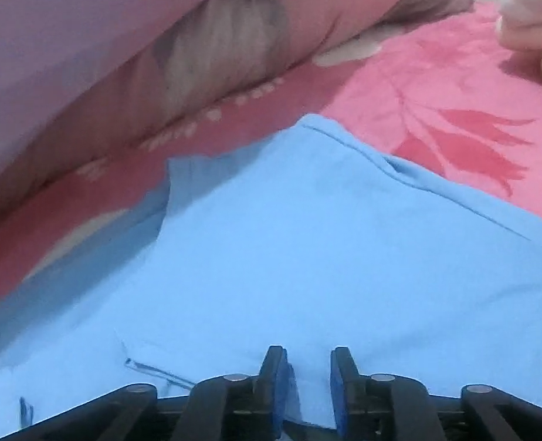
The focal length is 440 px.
Tell me the distance between the surface at <243, 337> and the surface at <164, 386>.

38 mm

What depth does the camera see the surface at <164, 386> at?

165 mm

Which is the more faraway one, the surface at <243, 337> or the surface at <116, 286>?

the surface at <116, 286>

How long would a straight line from the surface at <260, 276> to the surface at <61, 86> be?

164 mm

